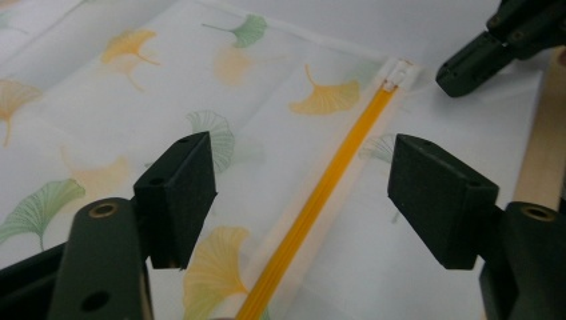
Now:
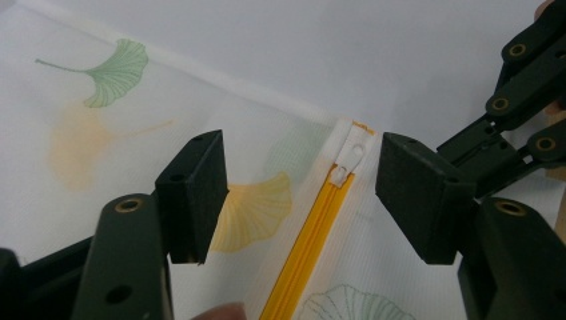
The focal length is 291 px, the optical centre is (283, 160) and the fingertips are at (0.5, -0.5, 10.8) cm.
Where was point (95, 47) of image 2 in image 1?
[233, 18]
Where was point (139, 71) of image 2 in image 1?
[261, 31]
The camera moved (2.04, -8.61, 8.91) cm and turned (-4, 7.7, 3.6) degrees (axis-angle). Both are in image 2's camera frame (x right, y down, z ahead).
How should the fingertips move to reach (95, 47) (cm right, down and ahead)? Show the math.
Match in image 1: (233, 18)
Lens distortion: small
With the camera's turn undone = (233, 18) rotated by (4, -7.7, -3.6) degrees = (178, -9)
Disparity in x = 178 - 95 = 83 px
Pixels from centre = 178 - 283 = -105 px
Depth = (focal length * move right - pixels from centre * move ahead) / disparity = (291 * 2.04 - (-105) * 8.91) / 83 = (593.64 - (-935.55)) / 83 = 1529.19 / 83 = 18.4 cm
Right of the camera = (x - centre x) * depth / focal length = (95 - 283) * 18.4 / 291 = -11.9 cm
Down from the camera = (y - centre y) * depth / focal length = (47 - 160) * 18.4 / 291 = -7.1 cm
Offset = (right, down, depth) - fingertips = (-11.9, -7.1, 18.4) - (0.5, -0.5, 10.8) = (-12.4, -6.6, 7.6) cm
Between the fingers? no
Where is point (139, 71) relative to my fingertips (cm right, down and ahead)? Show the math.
Match in image 1: (261, 31)
Lens distortion: small
With the camera's turn undone = (261, 31) rotated by (4, -7.7, -3.6) degrees = (210, 6)
Disparity in x = 210 - 139 = 71 px
Pixels from centre = 210 - 283 = -73 px
Depth = (focal length * move right - pixels from centre * move ahead) / disparity = (291 * 2.04 - (-73) * 8.91) / 71 = (593.64 - (-650.43)) / 71 = 1244.07 / 71 = 17.5 cm
Right of the camera = (x - centre x) * depth / focal length = (139 - 283) * 17.5 / 291 = -8.7 cm
Down from the camera = (y - centre y) * depth / focal length = (71 - 160) * 17.5 / 291 = -5.4 cm
Offset = (right, down, depth) - fingertips = (-8.7, -5.4, 17.5) - (0.5, -0.5, 10.8) = (-9.2, -4.9, 6.7) cm
Between the fingers? no
